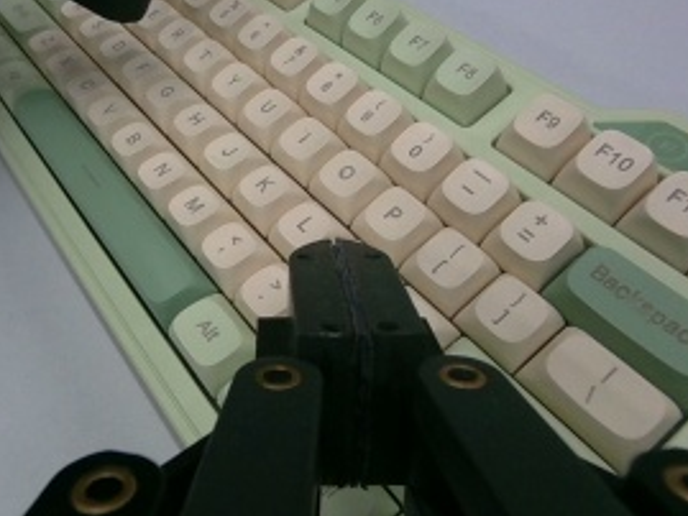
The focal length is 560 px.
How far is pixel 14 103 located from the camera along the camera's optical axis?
0.626ft

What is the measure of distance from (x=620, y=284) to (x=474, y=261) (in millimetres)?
30

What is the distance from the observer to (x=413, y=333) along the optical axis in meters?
0.073

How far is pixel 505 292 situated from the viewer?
13.0 centimetres

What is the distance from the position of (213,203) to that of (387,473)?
0.100m

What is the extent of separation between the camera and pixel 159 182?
16.0cm

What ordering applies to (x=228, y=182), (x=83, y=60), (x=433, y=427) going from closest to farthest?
(x=433, y=427), (x=228, y=182), (x=83, y=60)

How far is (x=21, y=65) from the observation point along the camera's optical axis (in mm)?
200

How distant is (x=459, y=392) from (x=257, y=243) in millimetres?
91

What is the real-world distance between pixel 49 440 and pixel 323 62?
141 mm

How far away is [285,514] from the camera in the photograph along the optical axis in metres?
0.048

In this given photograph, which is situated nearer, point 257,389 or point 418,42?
point 257,389

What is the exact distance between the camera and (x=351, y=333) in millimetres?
74

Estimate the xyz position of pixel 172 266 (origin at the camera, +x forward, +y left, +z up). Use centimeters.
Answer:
(14.7, 4.6, -0.2)

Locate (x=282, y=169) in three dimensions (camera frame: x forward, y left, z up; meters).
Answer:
(0.163, 0.018, 0.026)

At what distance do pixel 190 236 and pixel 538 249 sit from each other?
0.088 meters

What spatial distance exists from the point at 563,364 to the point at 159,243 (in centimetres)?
10.5

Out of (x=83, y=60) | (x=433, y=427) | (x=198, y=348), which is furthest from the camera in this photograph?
(x=83, y=60)

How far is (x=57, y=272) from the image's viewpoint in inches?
7.17

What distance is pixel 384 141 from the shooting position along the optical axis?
15.7 centimetres

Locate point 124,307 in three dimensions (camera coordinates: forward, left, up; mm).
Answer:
(145, 59, -14)

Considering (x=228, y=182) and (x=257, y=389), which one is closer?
(x=257, y=389)

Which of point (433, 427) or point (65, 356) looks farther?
point (65, 356)
